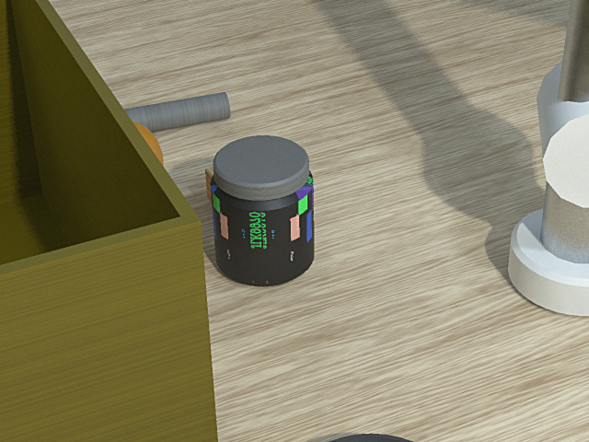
quick check: pixel (x=432, y=62) or pixel (x=550, y=395) closer to cam?
(A) pixel (x=550, y=395)
(B) pixel (x=432, y=62)
(A) pixel (x=550, y=395)
Is the camera closer to pixel (x=48, y=410) than to the jar seen at (x=262, y=210)?
(A) No
(B) Yes
(B) Yes
Measure the straight-line distance from the jar seen at (x=262, y=210) to pixel (x=105, y=2).
(A) 55 cm
(B) 120 cm
(A) 55 cm
